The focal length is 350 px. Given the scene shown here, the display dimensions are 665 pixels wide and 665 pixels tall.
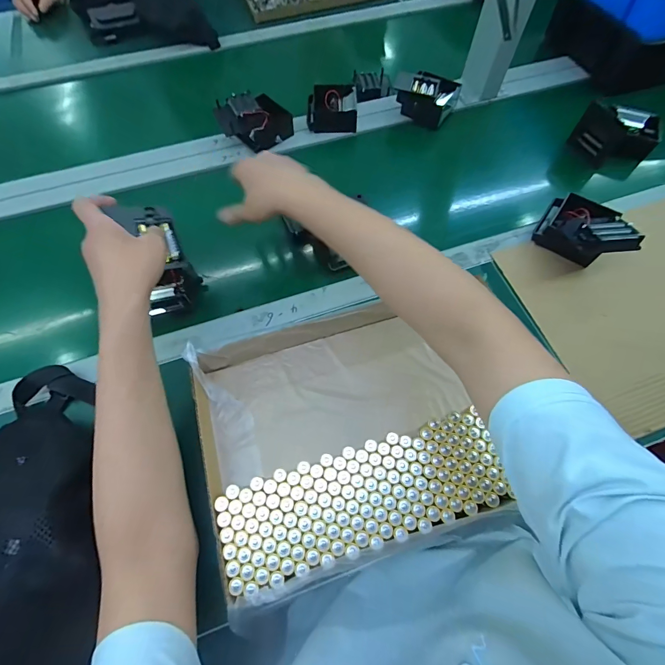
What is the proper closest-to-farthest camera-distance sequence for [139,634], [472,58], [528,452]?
[528,452] < [139,634] < [472,58]

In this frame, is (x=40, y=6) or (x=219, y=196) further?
(x=40, y=6)

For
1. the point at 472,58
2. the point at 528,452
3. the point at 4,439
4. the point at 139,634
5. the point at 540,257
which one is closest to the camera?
the point at 528,452

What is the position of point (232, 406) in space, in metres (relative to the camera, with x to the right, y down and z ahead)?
(-0.124, 0.092, 0.429)

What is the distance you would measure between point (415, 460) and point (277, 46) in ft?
3.664

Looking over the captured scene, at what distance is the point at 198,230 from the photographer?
0.586 metres

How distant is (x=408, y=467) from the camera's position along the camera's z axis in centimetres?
35.5

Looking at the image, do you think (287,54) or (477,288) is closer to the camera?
(477,288)

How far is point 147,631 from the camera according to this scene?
250 millimetres

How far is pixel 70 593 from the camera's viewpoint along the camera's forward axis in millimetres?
298

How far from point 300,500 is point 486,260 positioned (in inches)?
16.70

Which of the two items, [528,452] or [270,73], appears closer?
[528,452]

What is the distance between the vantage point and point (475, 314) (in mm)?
293

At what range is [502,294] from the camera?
0.501 m

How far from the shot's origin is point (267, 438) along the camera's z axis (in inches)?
16.20

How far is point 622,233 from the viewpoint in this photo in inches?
18.29

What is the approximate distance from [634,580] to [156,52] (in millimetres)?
1103

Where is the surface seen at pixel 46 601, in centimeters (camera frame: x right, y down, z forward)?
(-24.2, 22.7, 29.2)

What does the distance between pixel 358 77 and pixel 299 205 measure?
1.763 ft

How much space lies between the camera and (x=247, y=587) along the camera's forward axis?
315 mm

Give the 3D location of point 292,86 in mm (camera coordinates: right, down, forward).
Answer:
(-123, -756, 1061)

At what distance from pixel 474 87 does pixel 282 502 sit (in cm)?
81.8

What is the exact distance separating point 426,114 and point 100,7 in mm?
785
